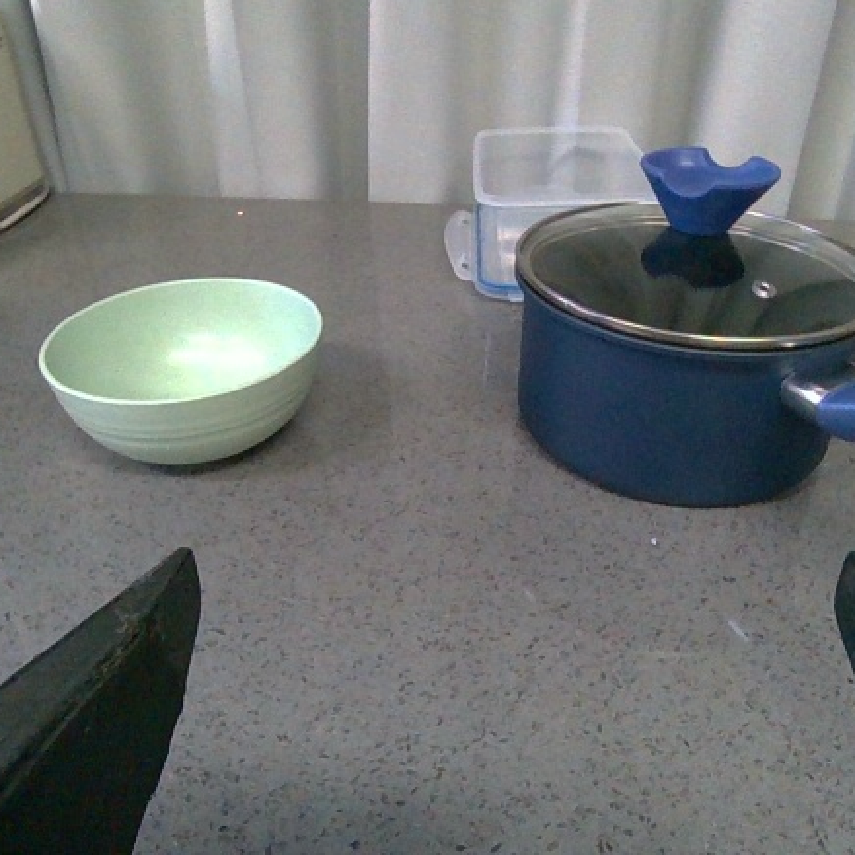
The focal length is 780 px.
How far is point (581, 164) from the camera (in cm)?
73.2
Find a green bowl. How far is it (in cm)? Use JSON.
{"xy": [180, 372], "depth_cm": 44.0}
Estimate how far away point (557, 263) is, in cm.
38.0
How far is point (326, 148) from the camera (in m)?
0.76
